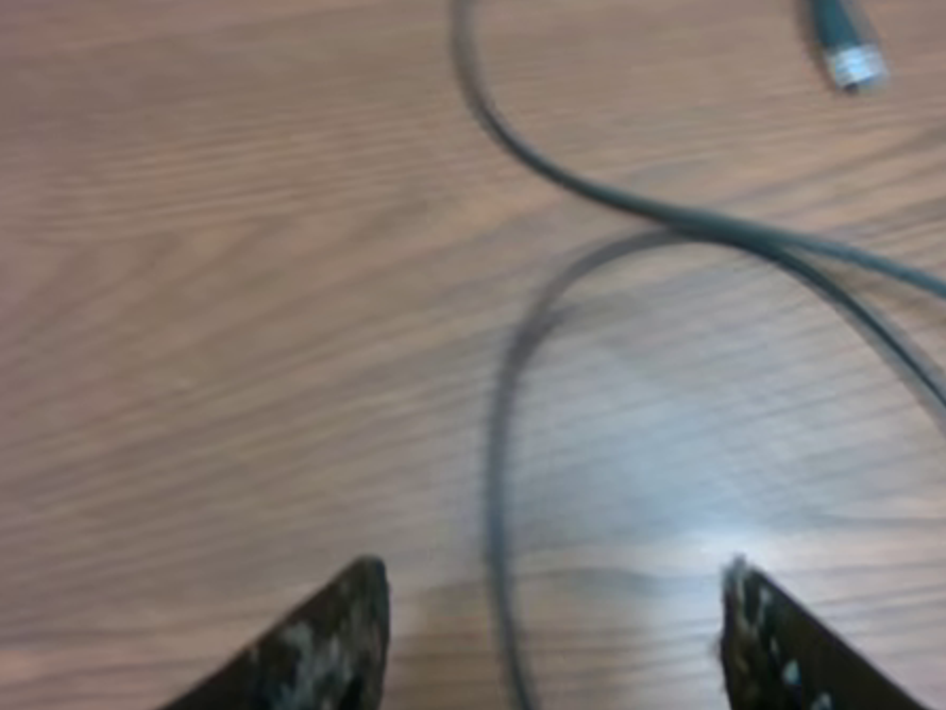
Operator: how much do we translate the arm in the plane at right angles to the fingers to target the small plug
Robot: The alignment correction needed for the small plug in the end effector's frame is 0.100 meters right and 0.058 meters up.
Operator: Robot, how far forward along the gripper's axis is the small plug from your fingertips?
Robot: The remaining forward travel before the fingers are even with the small plug is 0.186 meters.
